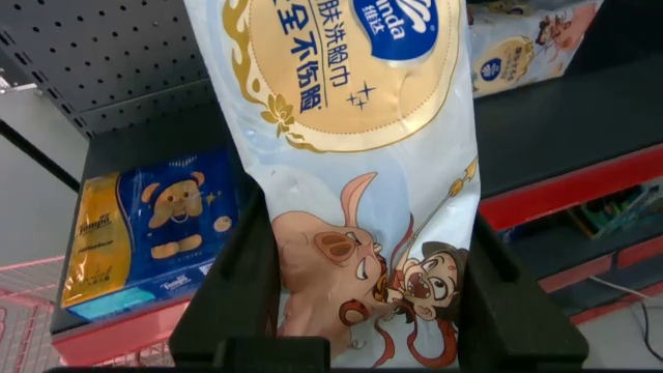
Guess how far point [482, 112] is from the lens.
Answer: 43.5 cm
Identify whichever of the tissue pack at [352, 155] and point [221, 224] lies farther from the camera.
Answer: point [221, 224]
How much distance separates the camera from point [119, 154]?
Answer: 48.0 cm
what depth is point [142, 175] at
Answer: 36.7 cm
So how far is the tissue pack at [352, 155] from point [638, 148]?
Answer: 44.6 cm
Is point [638, 148] or point [328, 93] the nearer one?
Answer: point [328, 93]
Can you measure point [142, 175] to point [499, 89]?
Answer: 44.5 cm
